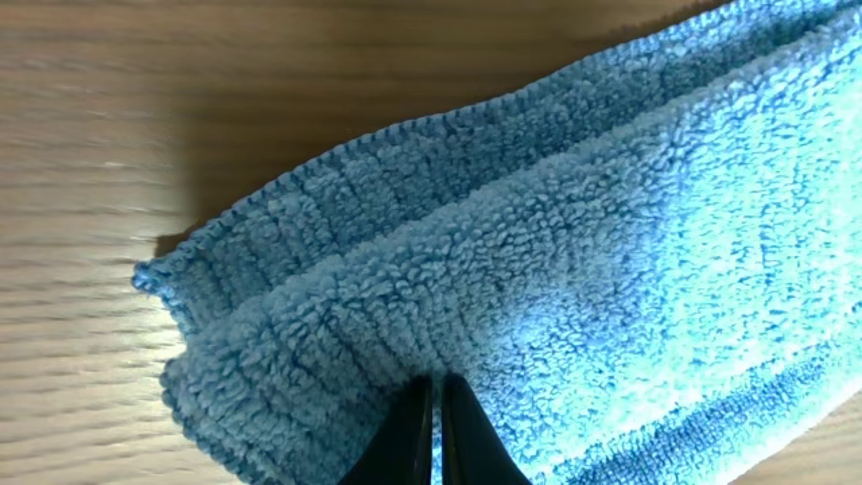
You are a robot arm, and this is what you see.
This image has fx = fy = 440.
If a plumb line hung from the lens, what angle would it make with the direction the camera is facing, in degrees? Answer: 22
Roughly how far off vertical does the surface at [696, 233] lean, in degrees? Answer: 86
